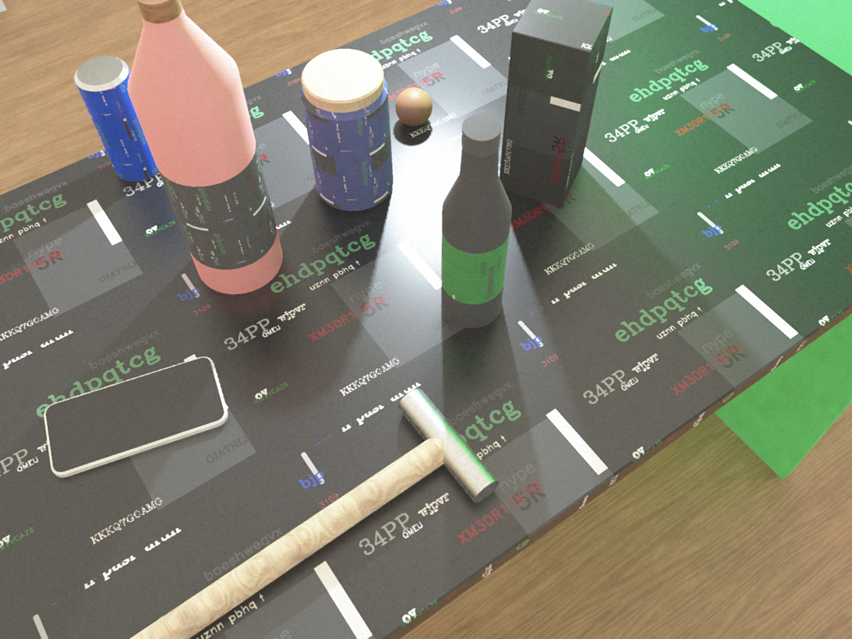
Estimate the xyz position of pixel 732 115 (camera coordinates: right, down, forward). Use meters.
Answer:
(0.359, -0.239, 0.971)

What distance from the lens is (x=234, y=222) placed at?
75.0 cm

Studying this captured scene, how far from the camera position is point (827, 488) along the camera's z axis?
1526mm

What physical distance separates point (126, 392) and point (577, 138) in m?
0.50

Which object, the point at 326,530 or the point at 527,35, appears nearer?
the point at 326,530

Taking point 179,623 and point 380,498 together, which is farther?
point 380,498

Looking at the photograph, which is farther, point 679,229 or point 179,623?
point 679,229

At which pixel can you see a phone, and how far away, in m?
(133, 416), 0.746 m

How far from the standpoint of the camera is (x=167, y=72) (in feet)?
2.05

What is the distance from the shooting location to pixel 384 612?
655 millimetres

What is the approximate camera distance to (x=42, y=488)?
2.352 feet

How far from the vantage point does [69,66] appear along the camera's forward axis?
2.23m

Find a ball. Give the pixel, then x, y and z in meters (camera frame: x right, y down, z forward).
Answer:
(413,106), at (-0.014, -0.239, 0.933)

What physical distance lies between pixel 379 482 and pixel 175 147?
320mm

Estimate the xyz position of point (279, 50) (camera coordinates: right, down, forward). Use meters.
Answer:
(-0.399, -0.733, 2.254)

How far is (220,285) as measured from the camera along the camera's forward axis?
0.82 meters

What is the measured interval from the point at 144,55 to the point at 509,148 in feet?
1.24

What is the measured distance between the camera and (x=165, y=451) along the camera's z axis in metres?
0.74

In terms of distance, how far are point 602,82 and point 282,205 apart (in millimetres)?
419
